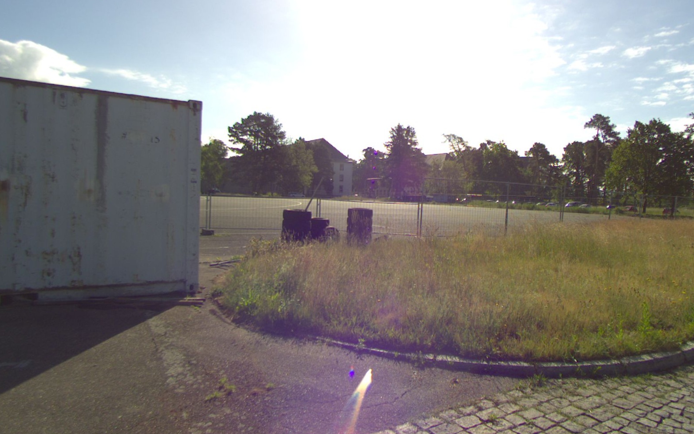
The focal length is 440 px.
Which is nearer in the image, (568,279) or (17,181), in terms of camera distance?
(17,181)

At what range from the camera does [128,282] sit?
5929 millimetres

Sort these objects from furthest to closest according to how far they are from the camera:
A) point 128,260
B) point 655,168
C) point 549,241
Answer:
point 655,168
point 549,241
point 128,260

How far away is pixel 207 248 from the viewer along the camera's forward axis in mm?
10486

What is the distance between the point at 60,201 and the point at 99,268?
2.99ft

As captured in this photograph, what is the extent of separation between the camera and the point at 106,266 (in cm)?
581

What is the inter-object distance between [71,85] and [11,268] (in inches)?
86.5

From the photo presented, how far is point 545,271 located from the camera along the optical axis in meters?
6.79

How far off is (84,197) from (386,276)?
4239 mm

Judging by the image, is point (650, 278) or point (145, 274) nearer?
point (145, 274)

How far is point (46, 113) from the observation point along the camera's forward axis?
17.7ft

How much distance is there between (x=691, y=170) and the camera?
5064cm

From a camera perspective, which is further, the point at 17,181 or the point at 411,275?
the point at 411,275

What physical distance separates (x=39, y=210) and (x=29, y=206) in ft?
0.32

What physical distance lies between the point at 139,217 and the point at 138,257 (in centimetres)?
52

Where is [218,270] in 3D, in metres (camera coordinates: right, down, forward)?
(-2.28, 0.91, 7.97)

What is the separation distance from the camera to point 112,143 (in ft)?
18.9

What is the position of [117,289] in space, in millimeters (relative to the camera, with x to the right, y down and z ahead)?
(-2977, 910, 5897)

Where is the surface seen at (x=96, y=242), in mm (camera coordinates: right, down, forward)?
(-3167, 305, 5738)

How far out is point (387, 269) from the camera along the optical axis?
7363mm

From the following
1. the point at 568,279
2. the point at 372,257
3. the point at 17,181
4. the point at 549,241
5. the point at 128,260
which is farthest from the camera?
the point at 549,241

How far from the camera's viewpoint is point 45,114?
540 centimetres

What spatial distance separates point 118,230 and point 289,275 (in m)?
2.29
